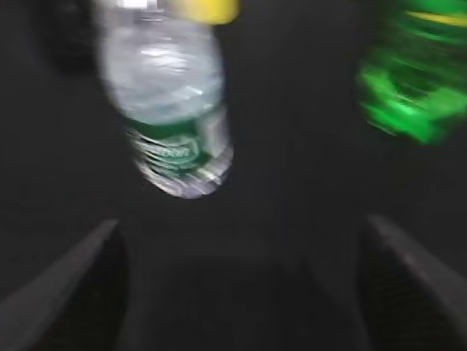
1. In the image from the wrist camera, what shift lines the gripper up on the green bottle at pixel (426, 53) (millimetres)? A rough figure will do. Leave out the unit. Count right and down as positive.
(107, -18)
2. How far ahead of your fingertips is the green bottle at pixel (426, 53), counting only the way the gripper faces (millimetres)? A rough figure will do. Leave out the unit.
163
